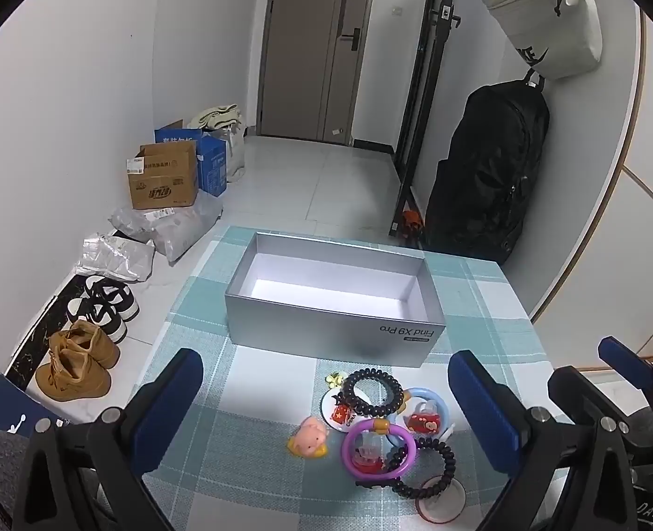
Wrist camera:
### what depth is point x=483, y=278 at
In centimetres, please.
Approx. 38.6 cm

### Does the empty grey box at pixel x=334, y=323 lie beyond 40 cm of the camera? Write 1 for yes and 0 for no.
0

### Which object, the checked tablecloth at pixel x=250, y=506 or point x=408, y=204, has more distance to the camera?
Point x=408, y=204

